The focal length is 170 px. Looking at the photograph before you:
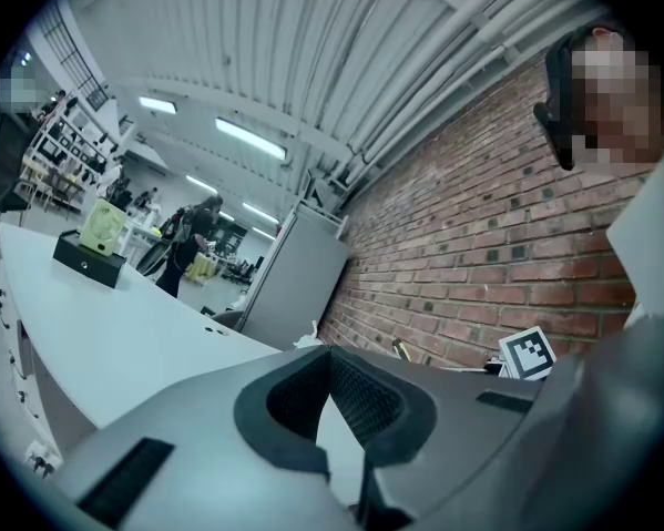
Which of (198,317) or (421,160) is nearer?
(198,317)

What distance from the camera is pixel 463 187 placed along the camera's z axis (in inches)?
23.01

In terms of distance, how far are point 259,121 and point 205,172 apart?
3.084 metres

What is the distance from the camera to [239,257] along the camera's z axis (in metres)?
4.086

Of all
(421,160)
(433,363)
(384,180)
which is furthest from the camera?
(384,180)

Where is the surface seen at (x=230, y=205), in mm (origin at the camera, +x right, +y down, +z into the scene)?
(-2759, -1629, 3975)

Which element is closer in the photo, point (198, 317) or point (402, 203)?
point (198, 317)

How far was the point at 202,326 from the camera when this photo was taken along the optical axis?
0.495m

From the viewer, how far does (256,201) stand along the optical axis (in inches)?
163.12

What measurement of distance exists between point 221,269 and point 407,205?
458.8 cm

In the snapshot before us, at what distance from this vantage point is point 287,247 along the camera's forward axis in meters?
1.159

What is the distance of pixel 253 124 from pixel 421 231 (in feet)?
9.381

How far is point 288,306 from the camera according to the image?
1139 mm

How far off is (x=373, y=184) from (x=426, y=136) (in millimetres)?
868

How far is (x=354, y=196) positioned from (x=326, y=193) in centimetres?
44.2

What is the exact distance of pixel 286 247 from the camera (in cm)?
115.5

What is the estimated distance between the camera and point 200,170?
3.609m

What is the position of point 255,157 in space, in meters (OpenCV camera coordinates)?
(-1.514, -2.148, 2.819)

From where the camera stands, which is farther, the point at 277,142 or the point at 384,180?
the point at 277,142

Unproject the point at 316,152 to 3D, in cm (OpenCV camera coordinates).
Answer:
(-23.1, -173.2, 226.9)

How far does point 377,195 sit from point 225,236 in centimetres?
408.4

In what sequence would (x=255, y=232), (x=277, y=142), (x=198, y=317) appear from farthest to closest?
(x=255, y=232)
(x=277, y=142)
(x=198, y=317)

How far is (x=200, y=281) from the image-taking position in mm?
3302
